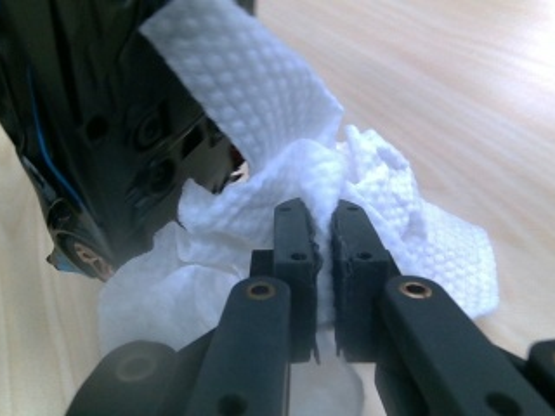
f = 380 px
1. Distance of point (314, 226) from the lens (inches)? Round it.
4 in
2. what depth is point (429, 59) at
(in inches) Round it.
9 in
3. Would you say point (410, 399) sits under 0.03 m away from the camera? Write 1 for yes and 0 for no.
0
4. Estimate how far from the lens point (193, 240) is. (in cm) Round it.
10 cm
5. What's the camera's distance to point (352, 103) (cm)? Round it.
22 cm
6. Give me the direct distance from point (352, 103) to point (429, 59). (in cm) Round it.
6 cm
